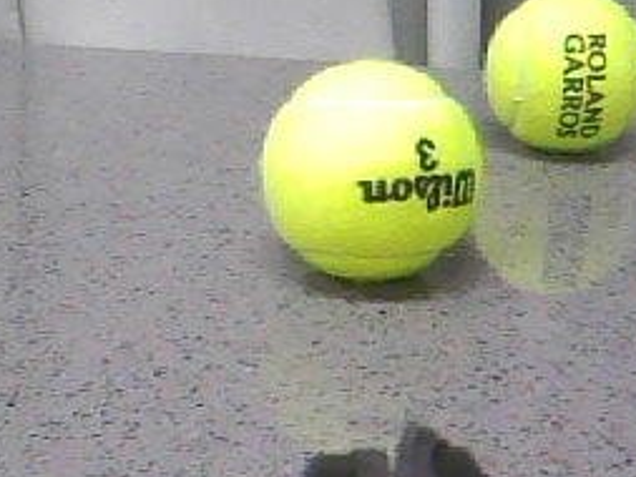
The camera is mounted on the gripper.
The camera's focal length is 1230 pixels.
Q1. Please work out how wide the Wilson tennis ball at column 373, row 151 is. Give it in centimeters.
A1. 6.5 cm

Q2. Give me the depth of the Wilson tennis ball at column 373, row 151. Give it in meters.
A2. 0.352 m

